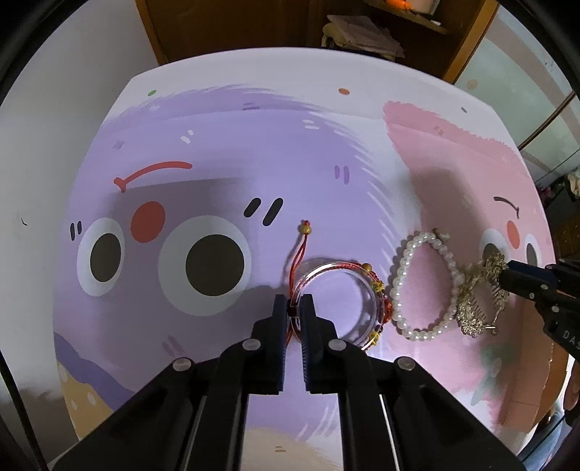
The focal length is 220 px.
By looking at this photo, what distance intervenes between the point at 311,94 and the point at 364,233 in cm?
15.0

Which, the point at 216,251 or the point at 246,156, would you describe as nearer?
the point at 216,251

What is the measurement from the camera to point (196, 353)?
121mm

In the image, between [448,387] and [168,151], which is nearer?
[448,387]

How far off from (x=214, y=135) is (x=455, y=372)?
0.281 metres

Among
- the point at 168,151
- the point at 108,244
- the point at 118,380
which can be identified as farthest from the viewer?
the point at 168,151

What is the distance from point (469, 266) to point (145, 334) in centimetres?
25.5

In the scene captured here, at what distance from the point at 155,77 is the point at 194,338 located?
324mm

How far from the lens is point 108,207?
14.6 centimetres

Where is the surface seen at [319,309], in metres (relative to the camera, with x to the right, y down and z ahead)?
(0.019, 0.039, 0.132)

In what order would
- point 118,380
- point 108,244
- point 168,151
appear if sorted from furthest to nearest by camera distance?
point 168,151, point 108,244, point 118,380

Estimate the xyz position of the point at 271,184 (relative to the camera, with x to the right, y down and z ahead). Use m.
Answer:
(-0.012, -0.043, 0.154)

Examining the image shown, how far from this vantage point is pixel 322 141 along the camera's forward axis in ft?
0.547

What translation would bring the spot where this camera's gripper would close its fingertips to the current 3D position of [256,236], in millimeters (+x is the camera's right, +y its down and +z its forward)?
(-20, -41, 13)

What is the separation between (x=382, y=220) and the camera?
150 millimetres

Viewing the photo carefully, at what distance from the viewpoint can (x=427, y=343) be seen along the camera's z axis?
0.127 m

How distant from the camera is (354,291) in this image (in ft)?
0.445

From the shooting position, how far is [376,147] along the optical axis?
0.169m

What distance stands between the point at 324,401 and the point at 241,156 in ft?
0.602

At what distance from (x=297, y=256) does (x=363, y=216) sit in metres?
0.055

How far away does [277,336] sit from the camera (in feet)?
0.285

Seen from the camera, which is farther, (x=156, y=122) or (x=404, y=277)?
(x=156, y=122)

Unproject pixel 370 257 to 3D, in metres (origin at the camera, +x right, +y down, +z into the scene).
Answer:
(0.054, 0.008, 0.142)

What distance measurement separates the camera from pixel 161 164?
0.157 metres

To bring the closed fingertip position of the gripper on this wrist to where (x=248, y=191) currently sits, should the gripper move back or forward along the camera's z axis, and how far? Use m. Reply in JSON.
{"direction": "forward", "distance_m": 0.021}

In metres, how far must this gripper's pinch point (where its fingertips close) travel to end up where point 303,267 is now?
0.025

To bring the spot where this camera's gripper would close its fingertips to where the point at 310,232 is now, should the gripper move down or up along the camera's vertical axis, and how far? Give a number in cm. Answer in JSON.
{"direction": "up", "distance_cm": 4.3}
